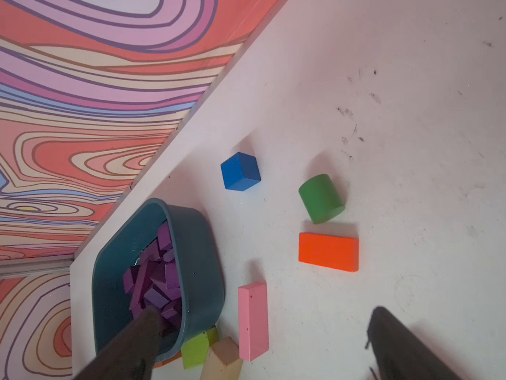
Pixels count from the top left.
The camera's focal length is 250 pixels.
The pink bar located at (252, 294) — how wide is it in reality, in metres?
~0.030 m
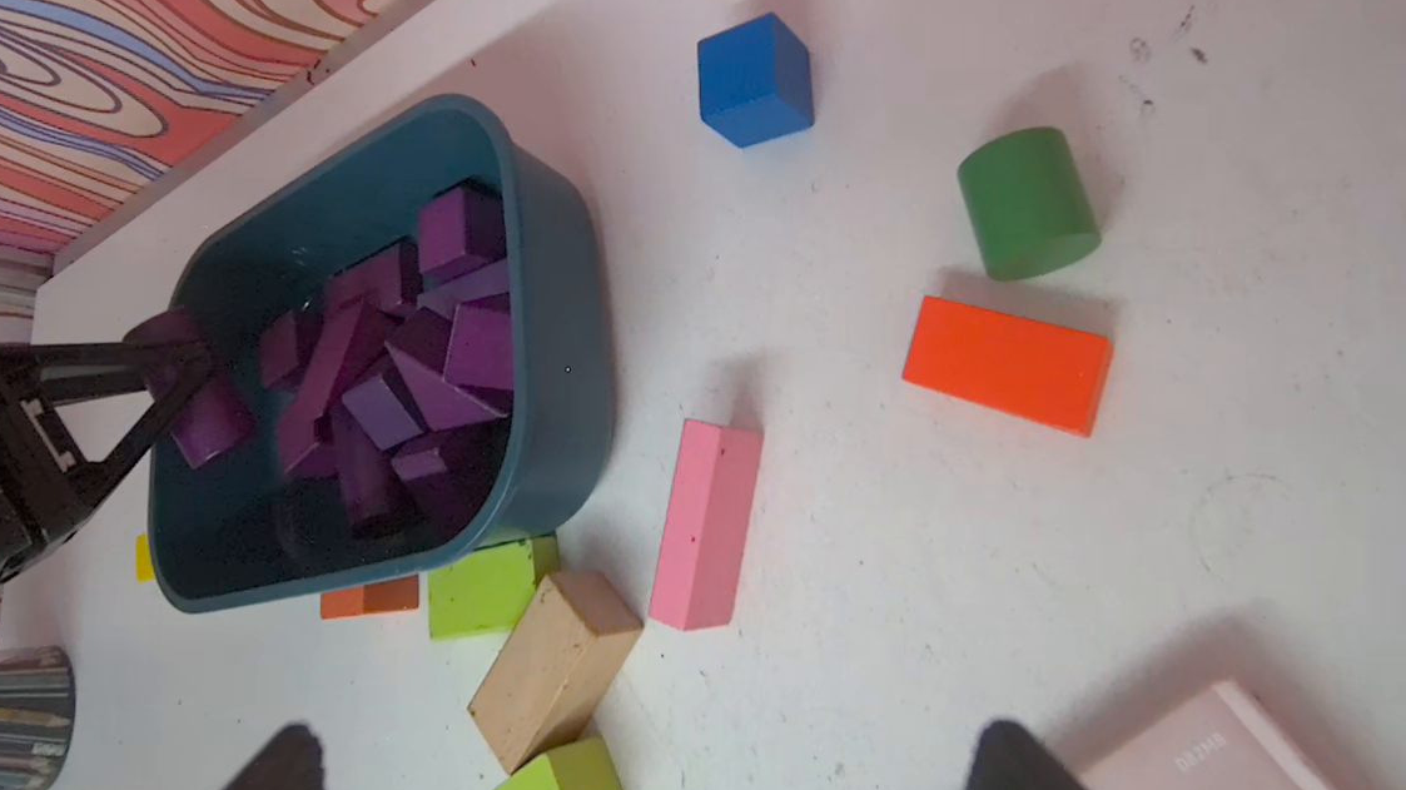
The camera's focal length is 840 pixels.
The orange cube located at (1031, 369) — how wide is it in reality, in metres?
~0.025 m
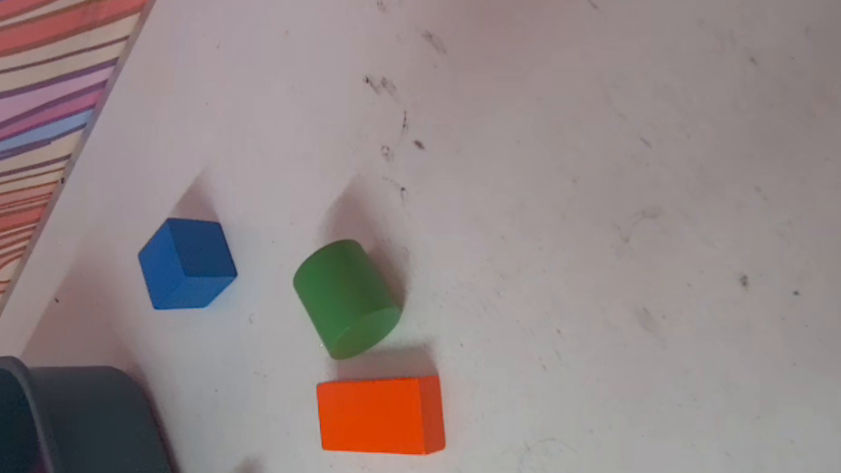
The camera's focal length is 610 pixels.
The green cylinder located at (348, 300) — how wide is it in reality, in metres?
~0.029 m
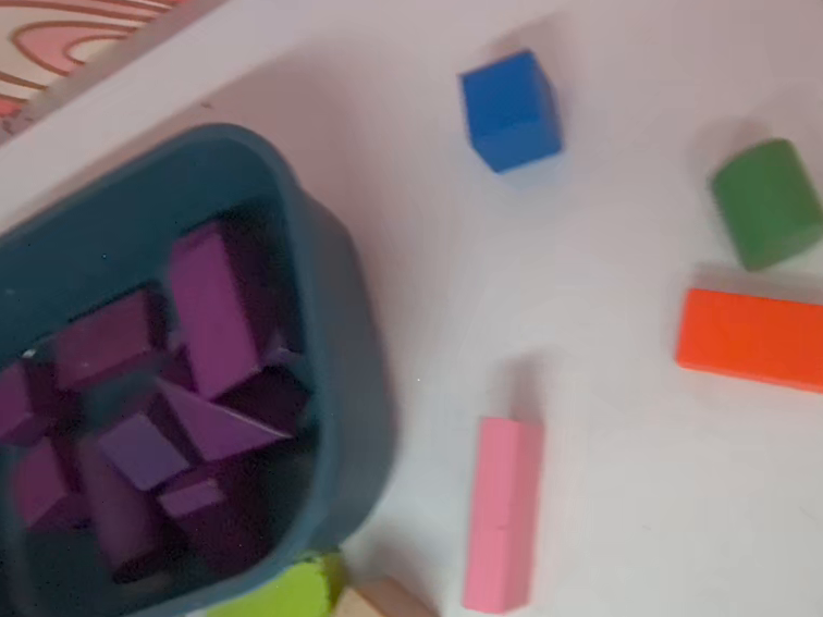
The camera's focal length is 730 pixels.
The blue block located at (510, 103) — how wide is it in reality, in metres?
~0.034 m
